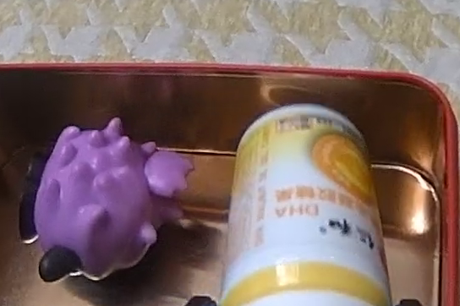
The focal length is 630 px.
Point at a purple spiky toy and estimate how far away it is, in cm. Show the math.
Location: (106, 193)
Endpoints: (92, 277), (123, 134)
Size in pixels = √((123 − 92)² + (277 − 134)²) = 146 px
True size ≈ 4.8 cm
Depth = focal length × true size ÷ size in pixels = 630 × 4.8 ÷ 146 = 20.7 cm
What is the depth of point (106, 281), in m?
0.226
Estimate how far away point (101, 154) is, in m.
0.195
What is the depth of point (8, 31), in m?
0.313
